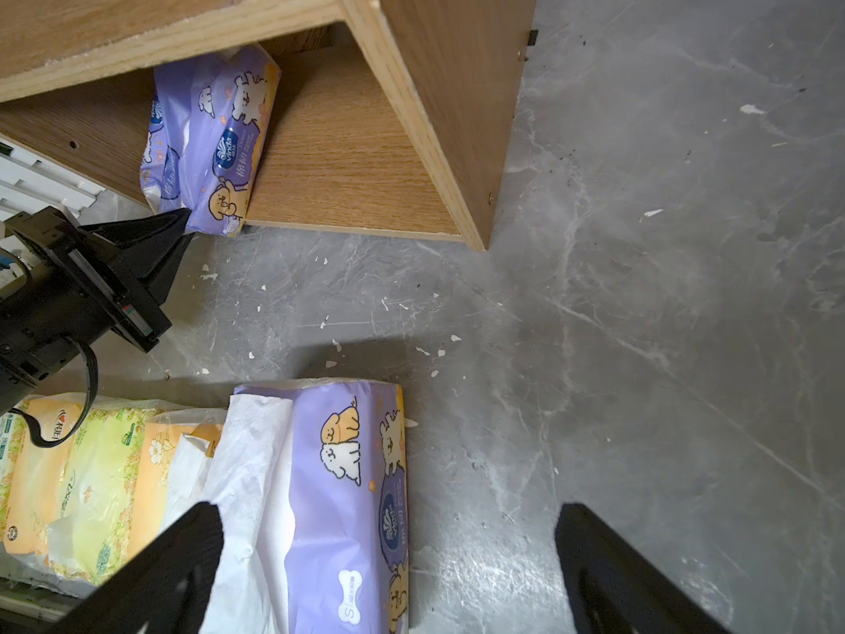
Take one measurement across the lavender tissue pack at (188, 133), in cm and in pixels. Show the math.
Actual size ≈ 9.4 cm
Edges: (148, 128), (263, 144)
Size in pixels = √((263 − 148)² + (144 − 128)²) = 116 px
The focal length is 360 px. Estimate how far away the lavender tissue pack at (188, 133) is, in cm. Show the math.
Distance from the camera = focal length × actual size / size in pixels = 360 × 9.4 / 116 = 29.2 cm
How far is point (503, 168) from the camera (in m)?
0.24
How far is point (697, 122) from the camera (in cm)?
20.2
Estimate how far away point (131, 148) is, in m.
0.32
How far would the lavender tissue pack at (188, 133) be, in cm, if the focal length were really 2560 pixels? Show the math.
Distance from the camera = focal length × actual size / size in pixels = 2560 × 9.4 / 116 = 207.4 cm
